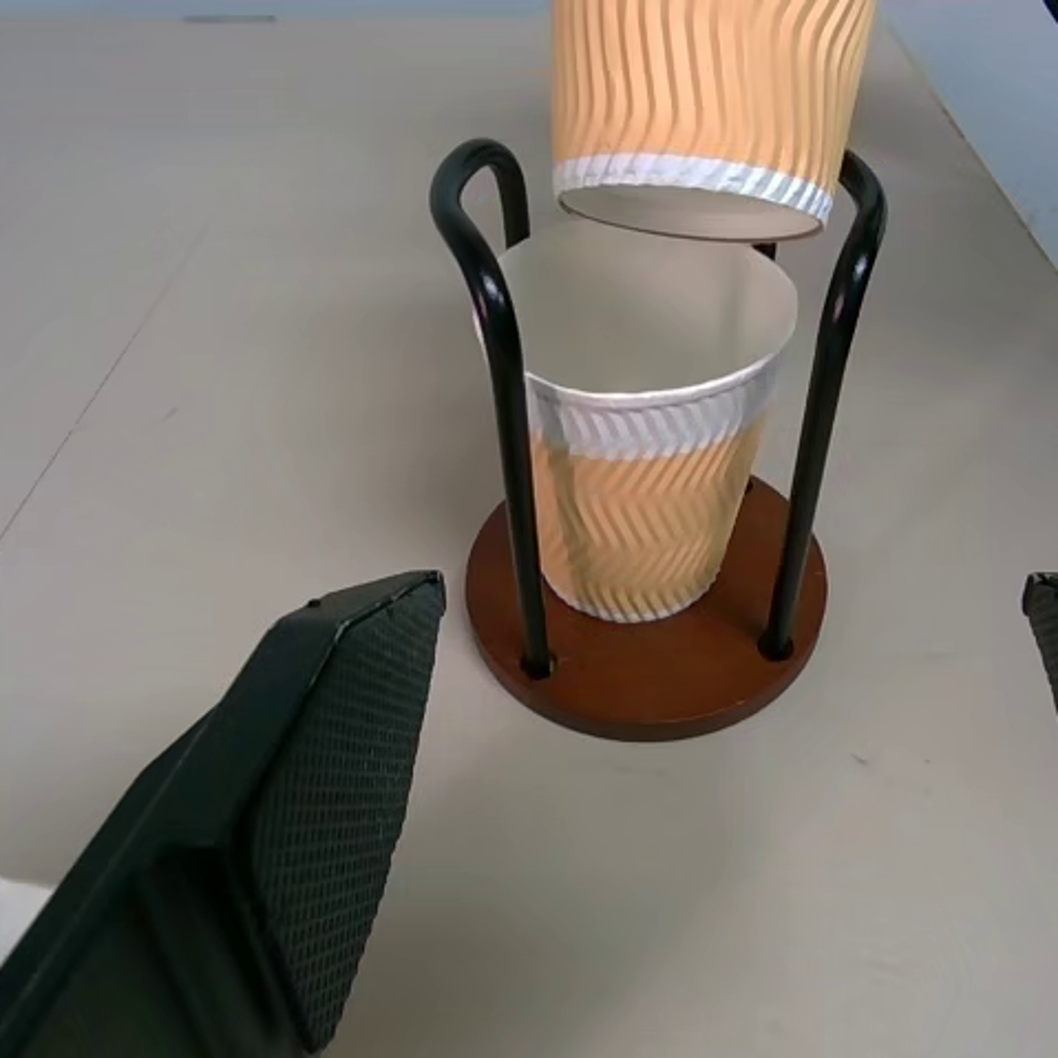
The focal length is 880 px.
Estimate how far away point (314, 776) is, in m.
0.069
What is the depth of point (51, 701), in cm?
23.6
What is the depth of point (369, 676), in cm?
8.1
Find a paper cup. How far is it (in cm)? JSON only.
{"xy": [705, 111], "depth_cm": 14.8}
